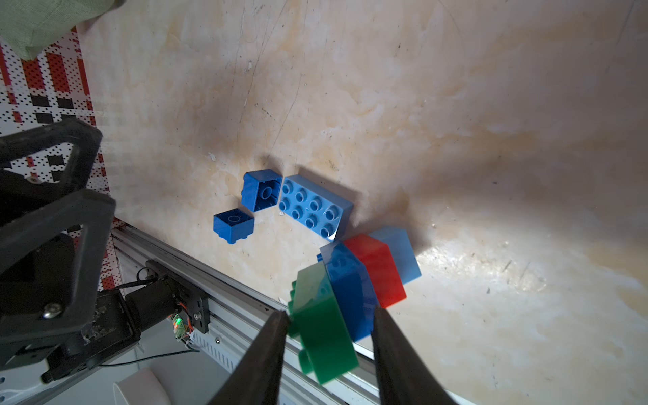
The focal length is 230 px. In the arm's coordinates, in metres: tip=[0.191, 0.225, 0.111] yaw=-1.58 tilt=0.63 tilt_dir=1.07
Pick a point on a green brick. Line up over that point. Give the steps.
Green brick: pixel (327, 356)
Where the gripper would land: (327, 328)
Gap right in the image ≈ 0.004 m
Gap up in the image ≈ -0.005 m
Image right, in the arm's axes = (cos(yaw), sin(yaw)) = (cos(-1.58), sin(-1.58)) = (-0.009, -1.000)
Image up, in the arm's axes = (-sin(yaw), cos(yaw)) = (1.000, -0.009)
Move = gap right × image right + gap up × image up = 0.004 × (-0.009, -1.000) + (-0.005) × (1.000, -0.009) = (-0.005, -0.004) m
New position = tip + move = (0.191, 0.225) + (-0.005, -0.004) = (0.186, 0.221) m
Distance to move = √((-0.005)² + (-0.004)²) = 0.006 m
Lined up before the move (within 0.02 m)? 0.006 < 0.02, so yes
